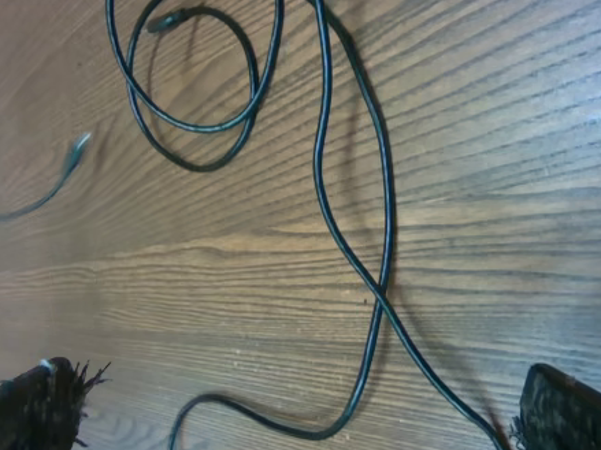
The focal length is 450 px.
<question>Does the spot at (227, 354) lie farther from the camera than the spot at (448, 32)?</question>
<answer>yes</answer>
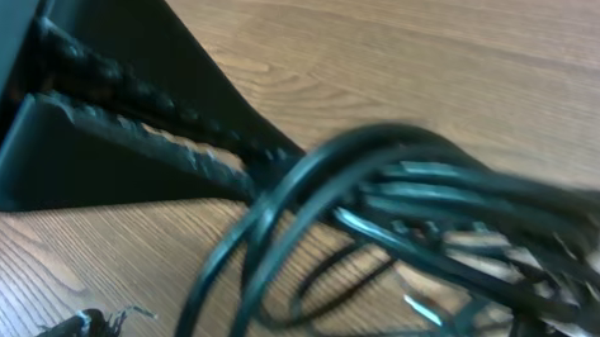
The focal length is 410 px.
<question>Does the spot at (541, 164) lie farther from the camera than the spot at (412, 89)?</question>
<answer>no</answer>
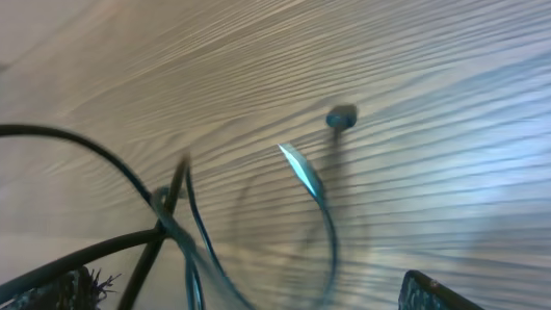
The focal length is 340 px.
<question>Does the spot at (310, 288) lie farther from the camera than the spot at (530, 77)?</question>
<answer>yes</answer>
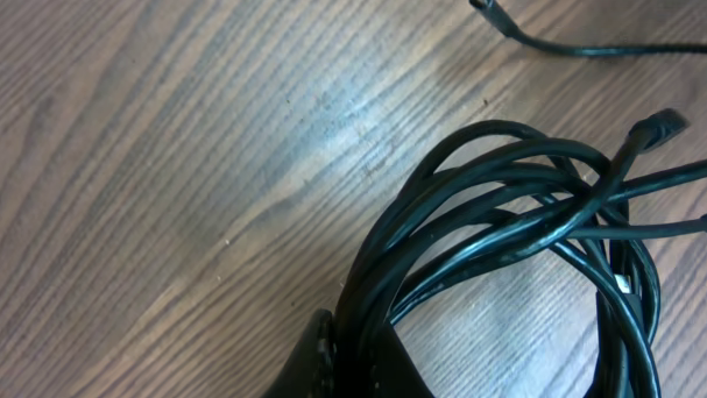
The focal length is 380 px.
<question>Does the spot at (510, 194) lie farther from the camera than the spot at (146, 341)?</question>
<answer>no</answer>
